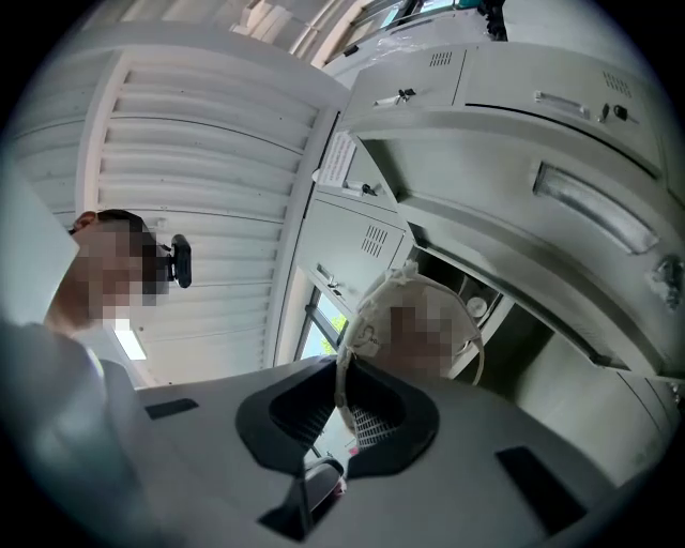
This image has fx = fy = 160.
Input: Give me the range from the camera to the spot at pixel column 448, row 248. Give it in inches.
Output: roughly 10.0in
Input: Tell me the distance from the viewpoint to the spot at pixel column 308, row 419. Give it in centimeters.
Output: roughly 7.0cm
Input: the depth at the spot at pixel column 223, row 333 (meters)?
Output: roughly 1.728m
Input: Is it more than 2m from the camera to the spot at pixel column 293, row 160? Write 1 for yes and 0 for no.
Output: 0
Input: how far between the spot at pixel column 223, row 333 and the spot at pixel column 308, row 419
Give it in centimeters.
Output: roughly 235.1cm
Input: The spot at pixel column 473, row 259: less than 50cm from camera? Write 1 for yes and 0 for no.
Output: 1
